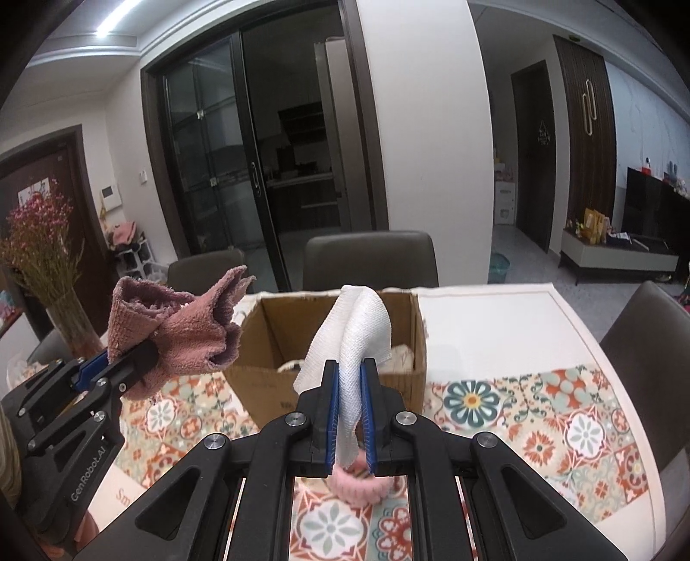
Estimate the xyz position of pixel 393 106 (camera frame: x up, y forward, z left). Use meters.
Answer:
(0.936, 1.048, -0.217)

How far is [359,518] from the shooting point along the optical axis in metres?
0.23

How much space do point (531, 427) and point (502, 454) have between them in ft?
1.15

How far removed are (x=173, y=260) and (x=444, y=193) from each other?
1.94m

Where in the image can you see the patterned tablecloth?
[539,414]

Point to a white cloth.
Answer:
(358, 332)

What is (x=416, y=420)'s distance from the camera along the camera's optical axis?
0.244 ft

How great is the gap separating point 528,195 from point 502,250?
952 millimetres

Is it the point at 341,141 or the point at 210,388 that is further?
the point at 341,141

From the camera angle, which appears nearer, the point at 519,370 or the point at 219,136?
the point at 519,370

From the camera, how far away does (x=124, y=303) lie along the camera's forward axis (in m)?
0.10

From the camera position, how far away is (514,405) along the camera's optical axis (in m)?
0.32

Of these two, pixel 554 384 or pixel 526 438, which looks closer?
pixel 526 438

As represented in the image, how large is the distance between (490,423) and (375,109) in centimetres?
134.4

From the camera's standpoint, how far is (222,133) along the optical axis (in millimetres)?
1306

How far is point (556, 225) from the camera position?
1.98 meters

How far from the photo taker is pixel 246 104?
3.869ft

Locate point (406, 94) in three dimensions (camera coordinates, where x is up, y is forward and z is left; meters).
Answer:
(0.992, 1.000, -0.279)

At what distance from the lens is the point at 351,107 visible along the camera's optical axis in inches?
47.34
